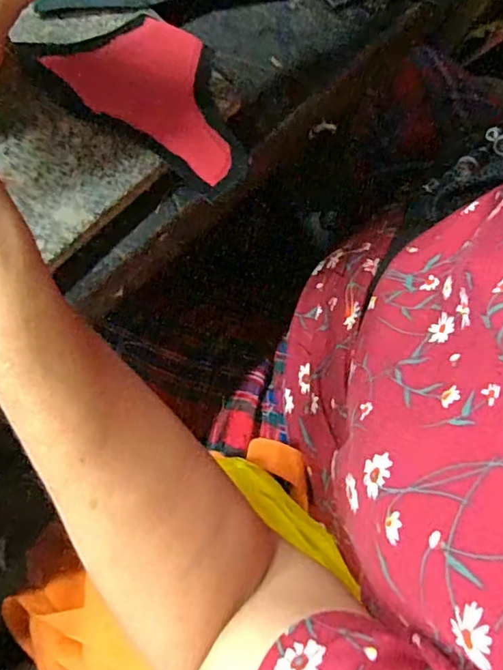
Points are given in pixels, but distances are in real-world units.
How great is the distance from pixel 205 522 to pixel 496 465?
0.408 feet

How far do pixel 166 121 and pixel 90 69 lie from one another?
0.190ft

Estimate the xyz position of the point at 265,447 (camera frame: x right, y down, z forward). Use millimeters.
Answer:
(10, 79, 419)

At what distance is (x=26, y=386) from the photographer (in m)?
0.223

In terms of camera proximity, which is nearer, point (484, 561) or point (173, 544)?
point (484, 561)

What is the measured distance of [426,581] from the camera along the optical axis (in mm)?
210

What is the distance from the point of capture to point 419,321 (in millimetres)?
318

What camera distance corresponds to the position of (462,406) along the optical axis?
0.814ft

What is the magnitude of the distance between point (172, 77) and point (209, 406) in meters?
0.289

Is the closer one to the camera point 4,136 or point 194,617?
point 194,617

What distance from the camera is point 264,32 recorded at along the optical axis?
1.110 feet

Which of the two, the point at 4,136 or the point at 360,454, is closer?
the point at 360,454

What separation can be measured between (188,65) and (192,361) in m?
0.274

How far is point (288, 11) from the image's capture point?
0.338 metres

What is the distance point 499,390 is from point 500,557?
0.069 metres

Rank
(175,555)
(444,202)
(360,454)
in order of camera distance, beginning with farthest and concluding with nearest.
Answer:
(444,202) → (360,454) → (175,555)

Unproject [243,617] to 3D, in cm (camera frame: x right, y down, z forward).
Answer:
(-0.4, 11.8, 25.5)

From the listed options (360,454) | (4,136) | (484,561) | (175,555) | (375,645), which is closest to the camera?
(484,561)

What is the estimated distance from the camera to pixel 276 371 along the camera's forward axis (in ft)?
1.550

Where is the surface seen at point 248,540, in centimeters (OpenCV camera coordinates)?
(-0.2, 9.7, 28.4)

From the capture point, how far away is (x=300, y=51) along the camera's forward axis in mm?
340

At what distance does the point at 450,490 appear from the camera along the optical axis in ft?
0.729

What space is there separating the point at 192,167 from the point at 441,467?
0.207m
